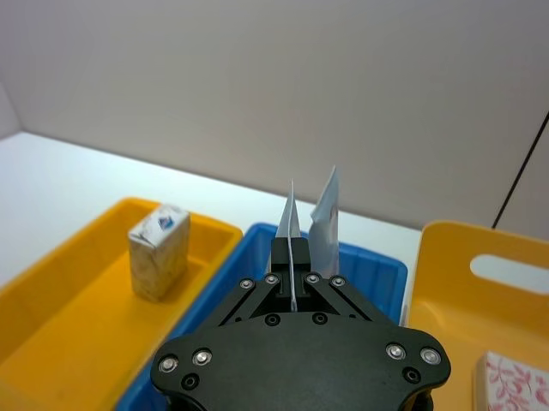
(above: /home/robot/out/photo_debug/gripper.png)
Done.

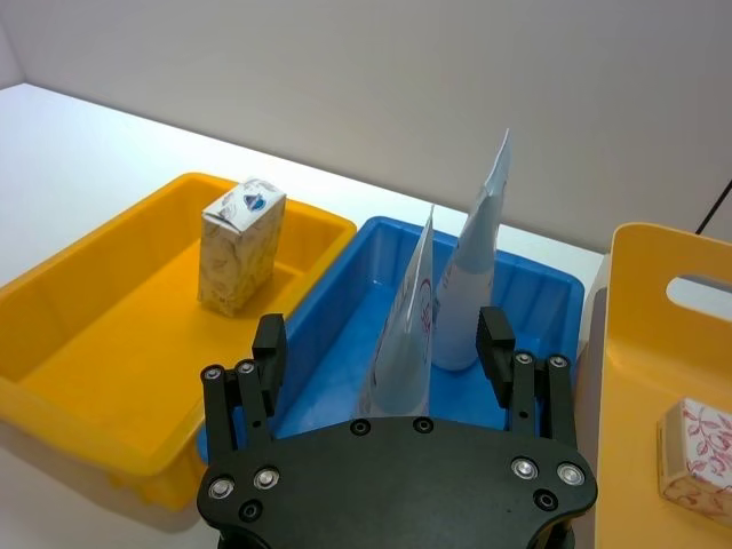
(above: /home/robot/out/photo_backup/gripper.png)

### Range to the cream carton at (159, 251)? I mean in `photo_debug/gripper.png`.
0.32 m

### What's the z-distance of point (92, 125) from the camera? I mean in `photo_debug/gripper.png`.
0.66 m

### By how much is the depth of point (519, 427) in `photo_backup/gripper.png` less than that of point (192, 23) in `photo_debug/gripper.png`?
0.34 m

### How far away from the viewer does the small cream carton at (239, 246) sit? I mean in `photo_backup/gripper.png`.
0.31 m

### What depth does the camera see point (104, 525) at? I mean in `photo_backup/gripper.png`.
0.25 m

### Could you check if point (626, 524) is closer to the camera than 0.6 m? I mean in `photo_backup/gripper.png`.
Yep

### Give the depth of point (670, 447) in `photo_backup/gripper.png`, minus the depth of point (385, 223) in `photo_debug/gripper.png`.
-0.22 m

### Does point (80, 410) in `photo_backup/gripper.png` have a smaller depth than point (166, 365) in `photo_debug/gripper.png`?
Nope

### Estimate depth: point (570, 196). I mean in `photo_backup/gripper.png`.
0.47 m

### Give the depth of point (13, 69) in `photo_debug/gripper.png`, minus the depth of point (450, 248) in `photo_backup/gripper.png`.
0.30 m

